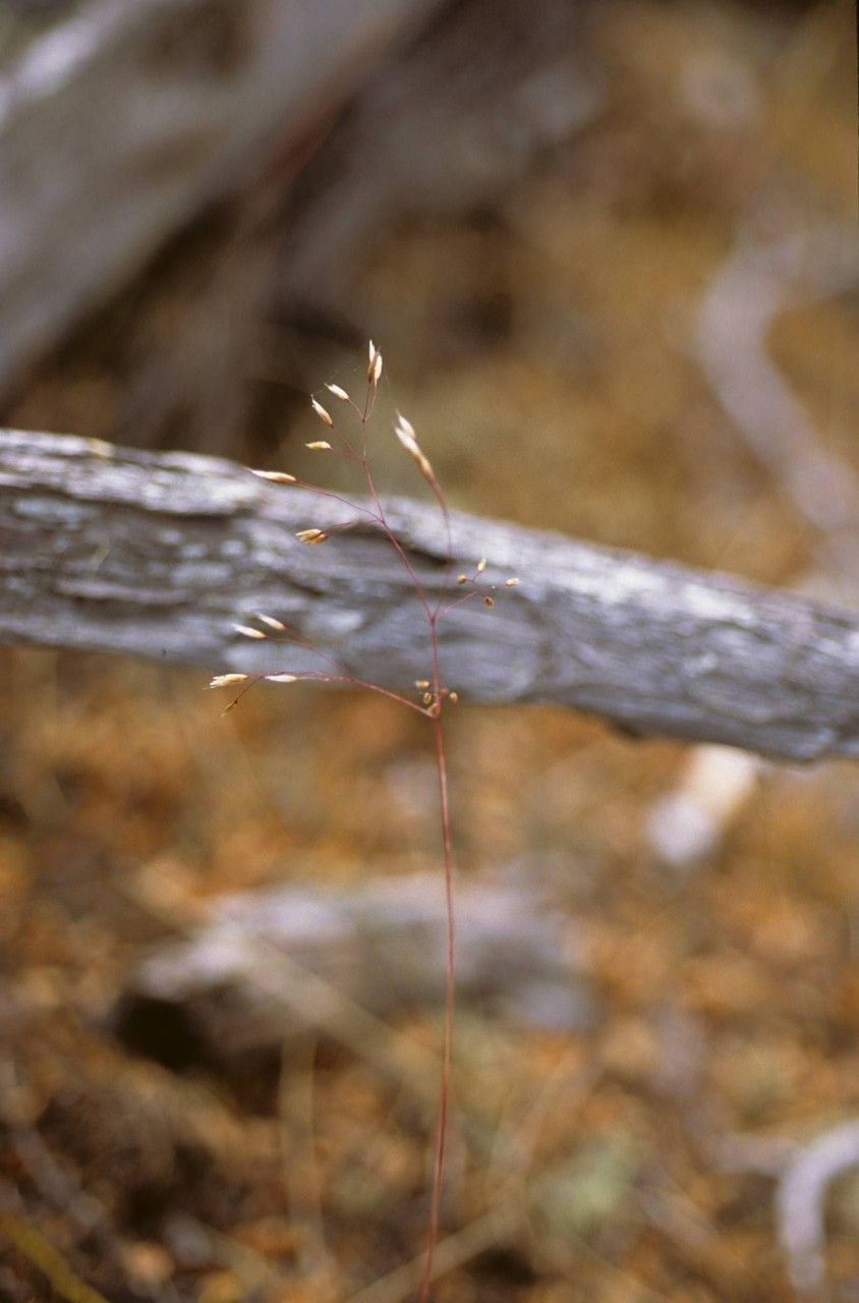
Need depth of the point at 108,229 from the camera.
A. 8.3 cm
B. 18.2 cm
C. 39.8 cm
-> C.
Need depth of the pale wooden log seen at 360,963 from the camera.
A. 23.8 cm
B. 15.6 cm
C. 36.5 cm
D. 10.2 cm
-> C.
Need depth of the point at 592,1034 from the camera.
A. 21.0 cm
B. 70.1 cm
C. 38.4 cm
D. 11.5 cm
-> C.
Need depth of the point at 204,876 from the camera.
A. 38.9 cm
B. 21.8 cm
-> A.
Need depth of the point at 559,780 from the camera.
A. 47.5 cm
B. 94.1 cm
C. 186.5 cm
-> A.
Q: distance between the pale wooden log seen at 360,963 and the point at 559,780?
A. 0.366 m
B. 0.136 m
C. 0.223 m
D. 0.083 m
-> B.
